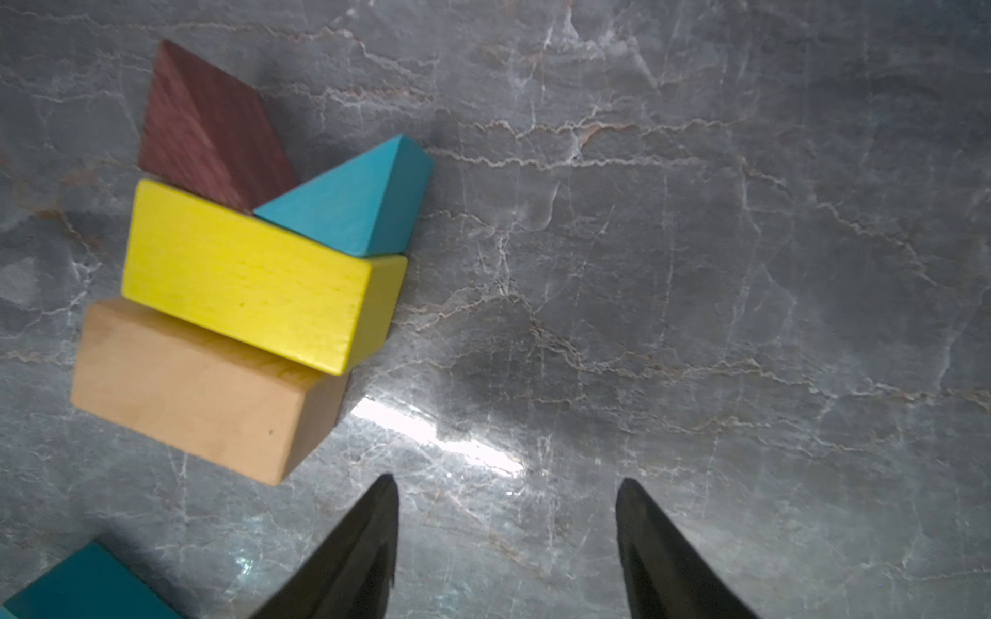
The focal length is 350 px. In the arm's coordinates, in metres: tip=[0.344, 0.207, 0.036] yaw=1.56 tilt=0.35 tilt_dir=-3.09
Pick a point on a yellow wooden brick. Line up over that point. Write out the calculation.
Yellow wooden brick: at (214, 267)
Where the gripper would land: (504, 447)
Offset right in the image ≈ -0.073 m
Offset up in the image ≈ 0.059 m
Image right, in the arm's axes = (cos(yaw), sin(yaw)) = (cos(1.56), sin(1.56)) = (0.011, 1.000)
Image up, in the arm's axes = (-sin(yaw), cos(yaw)) = (-1.000, 0.011)
Move = offset right · image right + offset up · image up = -0.073 · (0.011, 1.000) + 0.059 · (-1.000, 0.011) = (-0.060, -0.072) m
Target = tip + move = (0.344, 0.207) + (-0.060, -0.072) = (0.284, 0.135) m
Length of the move = √((-0.060)² + (-0.072)²) = 0.094 m
Lined up already (within 0.02 m)? 0.094 ≥ 0.02, so no
